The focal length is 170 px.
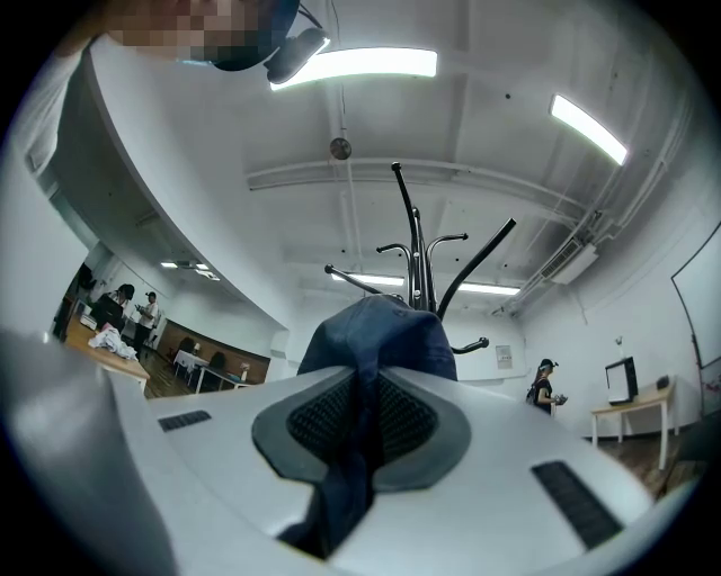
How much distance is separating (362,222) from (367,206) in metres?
0.303

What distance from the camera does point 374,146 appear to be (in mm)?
1645

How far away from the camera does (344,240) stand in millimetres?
2901

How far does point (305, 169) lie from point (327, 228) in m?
1.018

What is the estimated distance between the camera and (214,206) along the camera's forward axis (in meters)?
1.625

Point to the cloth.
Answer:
[377, 332]

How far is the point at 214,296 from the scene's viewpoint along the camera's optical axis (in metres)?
4.103

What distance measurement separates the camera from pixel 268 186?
204.3 centimetres

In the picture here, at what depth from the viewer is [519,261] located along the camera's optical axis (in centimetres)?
255.2

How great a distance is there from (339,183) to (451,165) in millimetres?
1372

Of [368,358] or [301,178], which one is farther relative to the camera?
[301,178]

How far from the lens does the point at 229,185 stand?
1.738 metres

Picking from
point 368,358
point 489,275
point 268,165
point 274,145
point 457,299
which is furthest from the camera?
point 457,299

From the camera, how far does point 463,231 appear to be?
94.72 inches

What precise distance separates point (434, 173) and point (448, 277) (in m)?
1.975

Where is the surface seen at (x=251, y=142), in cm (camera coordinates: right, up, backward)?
(-146.8, 185.6, -157.8)

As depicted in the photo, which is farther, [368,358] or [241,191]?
[241,191]

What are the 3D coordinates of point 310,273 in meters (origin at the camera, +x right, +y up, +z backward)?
(-1.175, 0.231, -3.581)
